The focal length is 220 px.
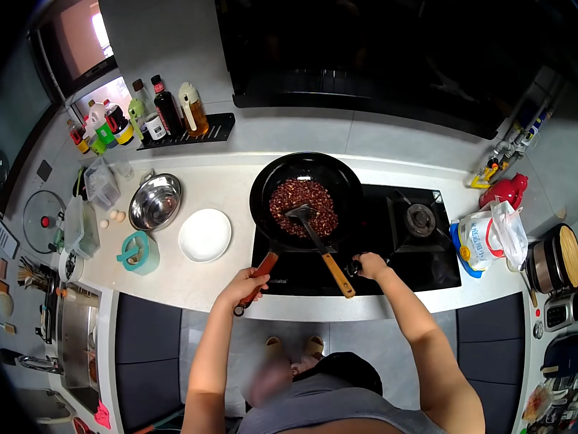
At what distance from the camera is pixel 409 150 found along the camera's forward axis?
0.781 m

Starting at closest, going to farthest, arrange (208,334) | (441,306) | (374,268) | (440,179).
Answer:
(208,334) → (374,268) → (441,306) → (440,179)

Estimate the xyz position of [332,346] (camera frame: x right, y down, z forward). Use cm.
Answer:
(27.3, 85.9, 127.2)

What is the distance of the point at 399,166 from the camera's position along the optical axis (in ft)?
2.842

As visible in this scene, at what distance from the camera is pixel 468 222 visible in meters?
0.606

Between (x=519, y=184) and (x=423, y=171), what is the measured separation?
49.1 centimetres

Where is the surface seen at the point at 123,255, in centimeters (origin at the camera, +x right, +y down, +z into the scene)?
(-61.1, 13.8, 64.0)

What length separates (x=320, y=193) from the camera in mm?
717

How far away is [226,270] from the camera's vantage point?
694mm

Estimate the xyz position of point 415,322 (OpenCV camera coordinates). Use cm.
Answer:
(25.5, 21.8, 36.5)

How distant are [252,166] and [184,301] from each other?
592 millimetres

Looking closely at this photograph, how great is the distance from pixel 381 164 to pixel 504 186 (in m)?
0.623

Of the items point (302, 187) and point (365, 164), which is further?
point (365, 164)

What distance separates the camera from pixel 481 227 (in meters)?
0.546

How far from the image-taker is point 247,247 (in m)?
0.737

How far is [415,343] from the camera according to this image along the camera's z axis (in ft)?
1.102

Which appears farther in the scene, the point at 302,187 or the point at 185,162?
the point at 185,162

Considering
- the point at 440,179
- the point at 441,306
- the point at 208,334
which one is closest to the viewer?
the point at 208,334

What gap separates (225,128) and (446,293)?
98.3 cm

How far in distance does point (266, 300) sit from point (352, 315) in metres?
0.268

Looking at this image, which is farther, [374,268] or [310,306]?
[310,306]

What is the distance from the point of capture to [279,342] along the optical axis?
1.222 meters

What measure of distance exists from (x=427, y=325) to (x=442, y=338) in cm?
5.8
